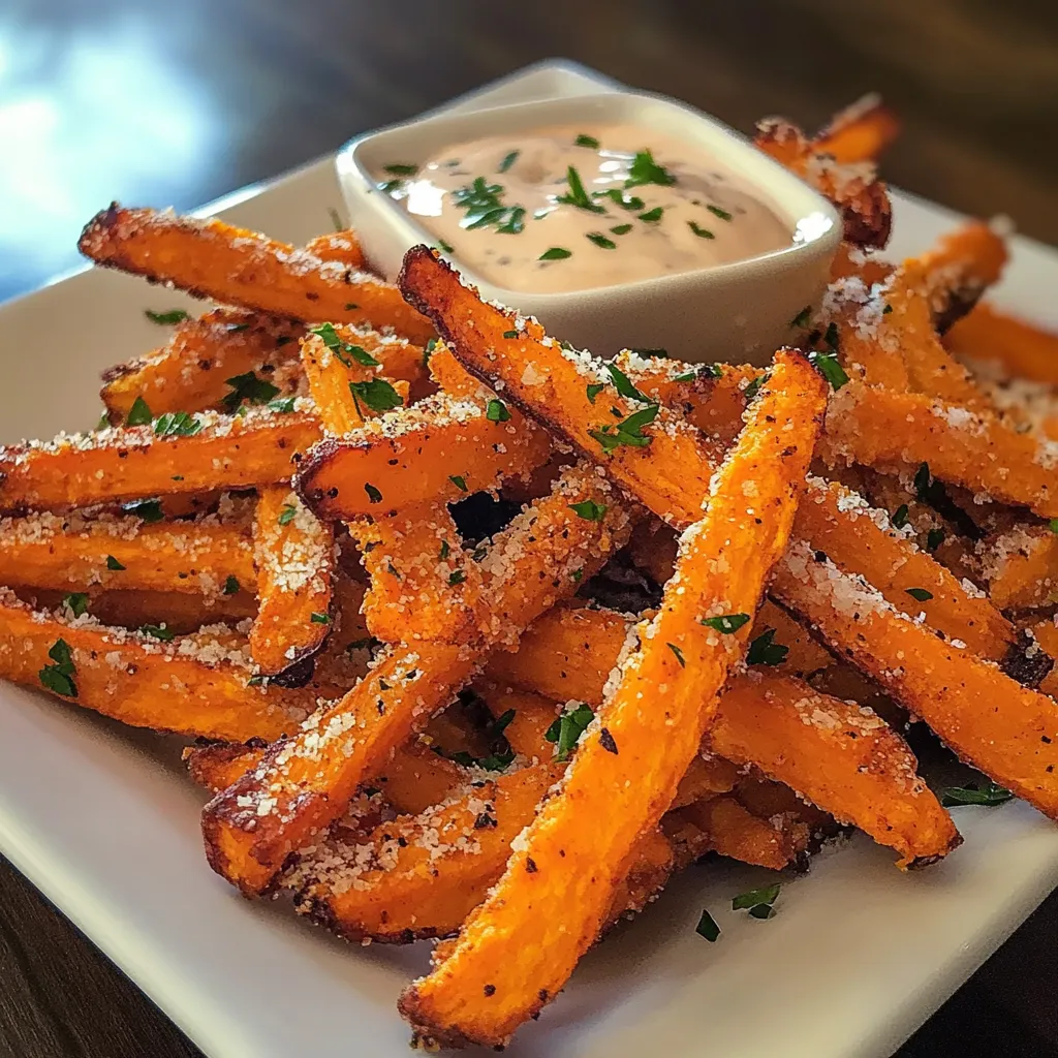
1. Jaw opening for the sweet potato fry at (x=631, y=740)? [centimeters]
1.2 cm or so.
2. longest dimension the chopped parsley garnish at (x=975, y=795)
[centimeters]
About 1.0 cm, I think.
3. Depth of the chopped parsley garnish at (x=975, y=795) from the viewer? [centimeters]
It's roughly 25.5 cm from the lens.
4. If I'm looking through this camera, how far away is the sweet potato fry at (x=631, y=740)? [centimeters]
Its depth is about 21.9 cm.
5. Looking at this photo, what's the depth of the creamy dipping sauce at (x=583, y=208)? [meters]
0.298 m or so.
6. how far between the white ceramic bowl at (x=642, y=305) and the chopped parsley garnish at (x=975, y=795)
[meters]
I'd say 0.090 m.
